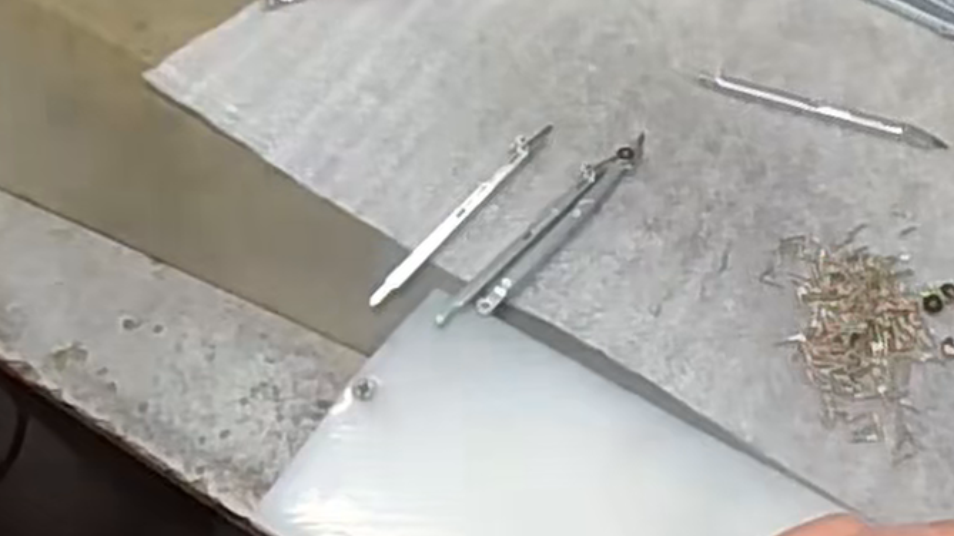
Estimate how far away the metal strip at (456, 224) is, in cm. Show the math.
Edges: (547, 125), (371, 308)
Physical size ≈ 8.9 cm
Size in pixels = √((547 − 371)² + (308 − 125)²) = 254 px
Focal length ≈ 1120 px
Distance = focal length × physical size / size in pixels = 1120 × 8.9 / 254 = 39.2 cm
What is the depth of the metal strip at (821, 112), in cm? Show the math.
Edges: (696, 77), (947, 145)
Physical size ≈ 9.9 cm
Size in pixels = √((947 − 696)² + (145 − 77)²) = 260 px
Distance = focal length × physical size / size in pixels = 1120 × 9.9 / 260 = 42.6 cm
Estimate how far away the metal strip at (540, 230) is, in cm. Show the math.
Edges: (446, 324), (644, 135)
Physical size ≈ 9.5 cm
Size in pixels = √((644 − 446)² + (324 − 135)²) = 274 px
Distance = focal length × physical size / size in pixels = 1120 × 9.5 / 274 = 38.8 cm
